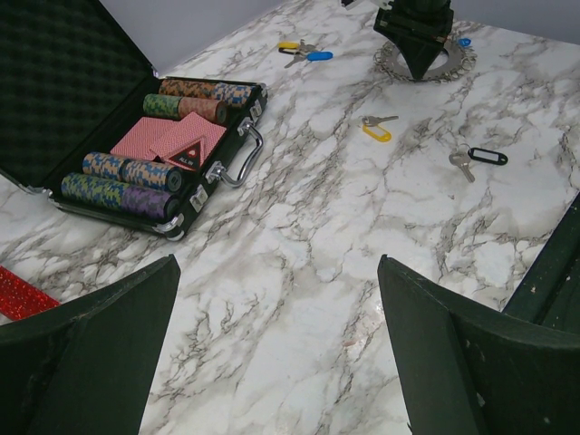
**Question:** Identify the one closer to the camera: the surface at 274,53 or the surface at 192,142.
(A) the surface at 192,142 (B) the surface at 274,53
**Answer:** A

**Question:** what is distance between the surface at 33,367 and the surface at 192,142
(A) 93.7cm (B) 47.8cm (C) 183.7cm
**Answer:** B

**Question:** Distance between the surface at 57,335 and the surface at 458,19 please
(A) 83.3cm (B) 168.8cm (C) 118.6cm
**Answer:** A

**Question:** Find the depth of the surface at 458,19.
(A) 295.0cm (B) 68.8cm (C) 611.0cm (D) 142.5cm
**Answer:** B

